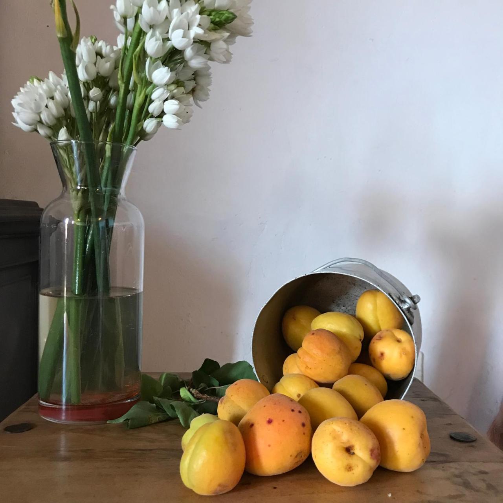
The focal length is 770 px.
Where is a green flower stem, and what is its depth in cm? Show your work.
Position in the image: (125, 82)
Opposite edges: (115, 142), (136, 22)
Apparent size = sqrt((136 - 115)^2 + (142 - 22)^2) = 122 px
Physical size ≈ 9.7 cm
Depth = focal length * physical size / apparent size = 770 * 9.7 / 122 = 61.2 cm
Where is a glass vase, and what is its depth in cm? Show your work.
Position in the image: (90, 287)
Opposite edges: (86, 422), (94, 143)
Apparent size = sqrt((94 - 86)^2 + (422 - 143)^2) = 279 px
Physical size ≈ 22.8 cm
Depth = focal length * physical size / apparent size = 770 * 22.8 / 279 = 62.9 cm
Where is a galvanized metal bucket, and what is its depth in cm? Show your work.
Position in the image: (327, 298)
Opposite edges: (253, 333), (417, 295)
Apparent size = sqrt((417 - 253)^2 + (333 - 295)^2) = 168 px
Physical size ≈ 15.8 cm
Depth = focal length * physical size / apparent size = 770 * 15.8 / 168 = 72.4 cm
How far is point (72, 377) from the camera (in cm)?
61.6
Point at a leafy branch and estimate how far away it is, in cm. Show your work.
Position in the image: (184, 394)
Opposite edges: (108, 421), (252, 368)
Apparent size = sqrt((252 - 108)^2 + (421 - 368)^2) = 153 px
Physical size ≈ 13.7 cm
Depth = focal length * physical size / apparent size = 770 * 13.7 / 153 = 68.9 cm
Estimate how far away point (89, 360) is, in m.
0.620
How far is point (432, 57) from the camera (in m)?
0.931
